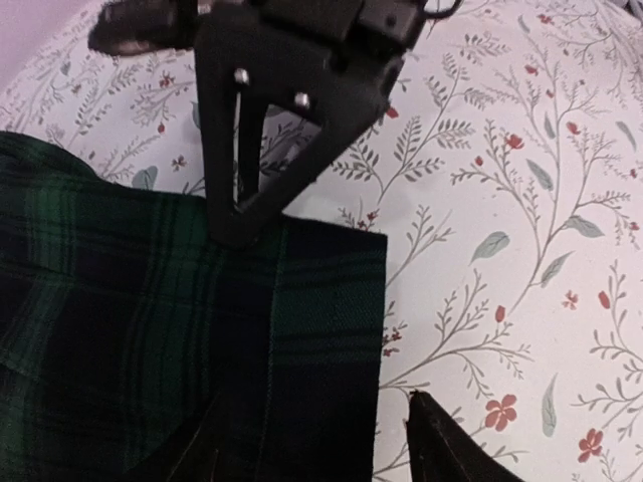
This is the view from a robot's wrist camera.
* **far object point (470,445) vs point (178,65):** point (178,65)
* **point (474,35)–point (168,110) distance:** 240 millimetres
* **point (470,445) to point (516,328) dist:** 103 millimetres
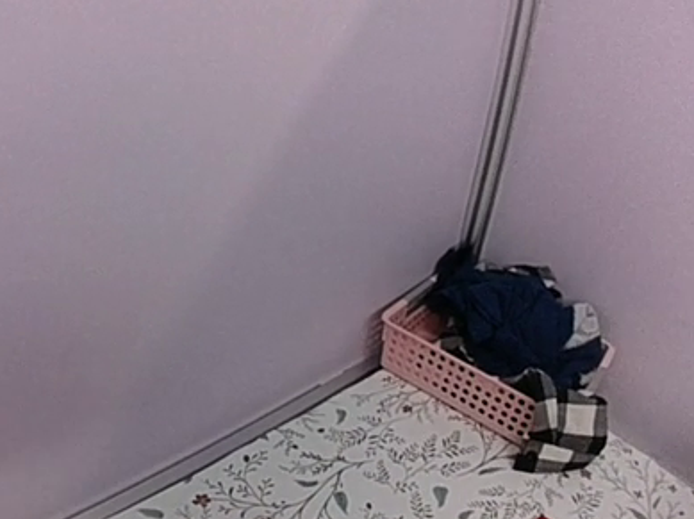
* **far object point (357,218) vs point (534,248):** point (534,248)
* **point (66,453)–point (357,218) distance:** 412 millimetres
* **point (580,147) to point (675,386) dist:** 360 millimetres
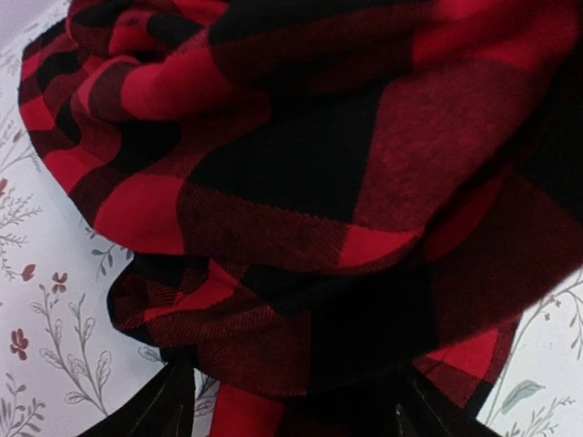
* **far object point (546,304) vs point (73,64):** point (73,64)
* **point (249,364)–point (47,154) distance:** 149 millimetres
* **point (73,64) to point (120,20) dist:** 80 millimetres
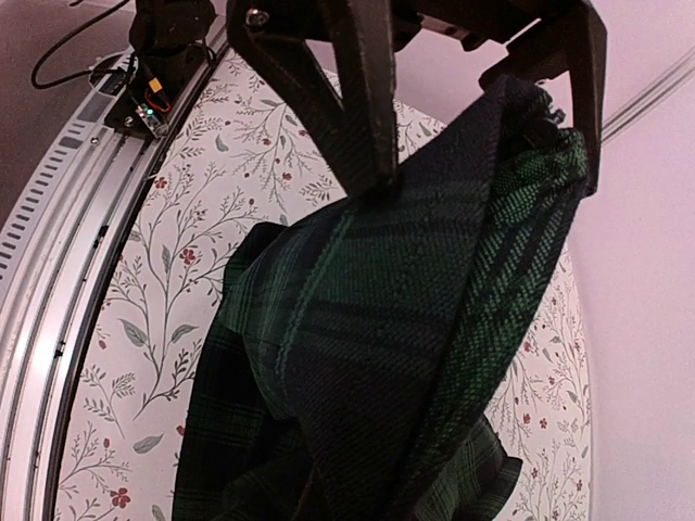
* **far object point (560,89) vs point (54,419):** point (560,89)
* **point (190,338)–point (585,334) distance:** 634 millimetres
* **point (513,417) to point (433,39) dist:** 588 millimetres
